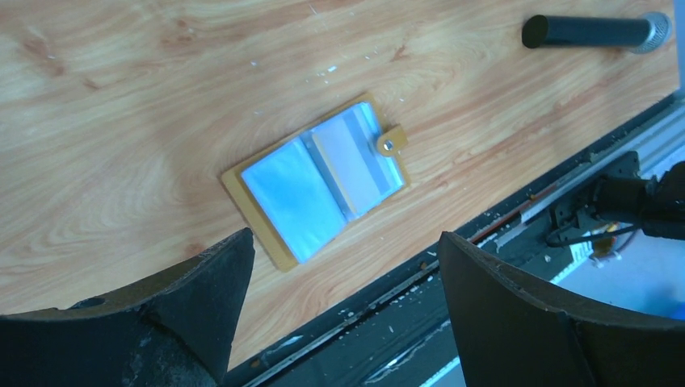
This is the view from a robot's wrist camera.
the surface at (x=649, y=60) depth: 0.524 m
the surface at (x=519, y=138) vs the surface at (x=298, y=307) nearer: the surface at (x=298, y=307)
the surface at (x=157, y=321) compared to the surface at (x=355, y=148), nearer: the surface at (x=157, y=321)
